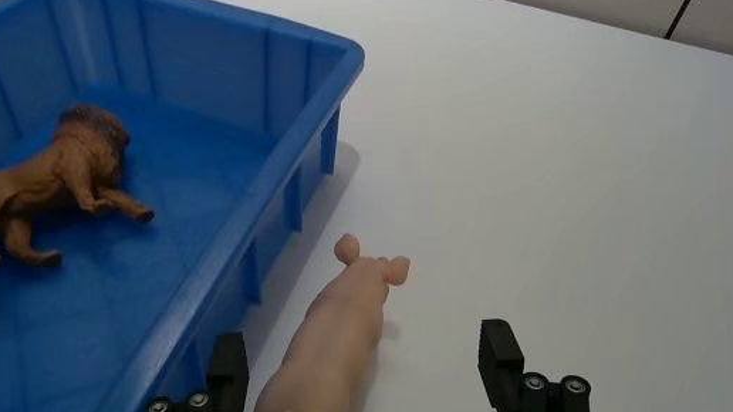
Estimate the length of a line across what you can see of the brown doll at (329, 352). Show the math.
Actual span ≈ 2.8 cm
Edge pixels: (293, 338), (368, 368)
Span in the image = √((368 − 293)² + (368 − 338)²) = 81 px
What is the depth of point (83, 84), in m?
0.338
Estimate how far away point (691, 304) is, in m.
0.281
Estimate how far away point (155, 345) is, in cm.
15.8
